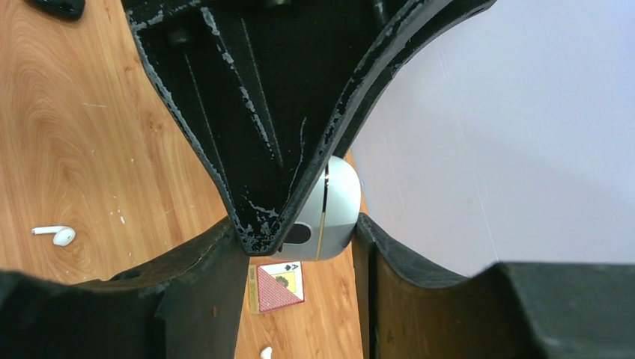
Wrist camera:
**Of the two, pixel x=552, y=259 and pixel x=280, y=29, which is closest to the camera?**
pixel x=280, y=29

**Distance of pixel x=198, y=339 from the lens, in inches? Number only.**
3.1

**what depth is pixel x=197, y=43 at
[inches] Number only.**
3.3

**Of pixel x=483, y=202 and pixel x=541, y=28, which has the smaller depth?**
pixel x=541, y=28

**Looking at this photo, what's the depth of pixel x=418, y=103, in inches? Number only.**
24.8

